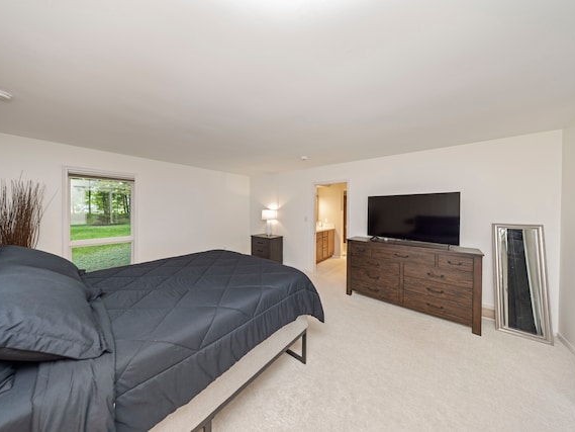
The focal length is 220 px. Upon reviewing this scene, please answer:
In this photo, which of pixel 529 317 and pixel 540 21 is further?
pixel 529 317

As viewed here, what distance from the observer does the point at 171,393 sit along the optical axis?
0.97 m

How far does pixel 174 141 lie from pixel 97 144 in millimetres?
1134

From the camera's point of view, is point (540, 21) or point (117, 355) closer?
point (117, 355)

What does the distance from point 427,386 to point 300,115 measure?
2.43m

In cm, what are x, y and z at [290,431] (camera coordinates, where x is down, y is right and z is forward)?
(131, 1, 135)

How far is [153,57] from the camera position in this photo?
124 cm

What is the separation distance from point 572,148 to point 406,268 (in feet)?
6.36

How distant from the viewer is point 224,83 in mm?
1510

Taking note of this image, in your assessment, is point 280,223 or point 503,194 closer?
point 503,194

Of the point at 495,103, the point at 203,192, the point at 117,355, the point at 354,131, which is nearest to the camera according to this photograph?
the point at 117,355

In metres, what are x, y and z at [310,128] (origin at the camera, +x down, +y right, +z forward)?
(-0.93, 0.24, 2.36)

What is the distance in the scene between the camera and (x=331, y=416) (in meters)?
1.46

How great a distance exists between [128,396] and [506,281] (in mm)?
3557

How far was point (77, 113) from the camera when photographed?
1944 mm

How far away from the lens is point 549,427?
4.75 ft

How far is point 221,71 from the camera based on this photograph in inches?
54.4

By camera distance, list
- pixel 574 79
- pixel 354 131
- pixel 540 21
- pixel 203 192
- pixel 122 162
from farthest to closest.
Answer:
pixel 203 192
pixel 122 162
pixel 354 131
pixel 574 79
pixel 540 21

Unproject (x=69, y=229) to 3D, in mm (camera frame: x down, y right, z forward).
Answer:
(184, -3089, 2979)

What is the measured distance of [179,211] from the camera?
420 centimetres

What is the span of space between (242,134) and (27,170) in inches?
109

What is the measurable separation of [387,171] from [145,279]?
351 centimetres

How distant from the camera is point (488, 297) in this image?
9.34ft
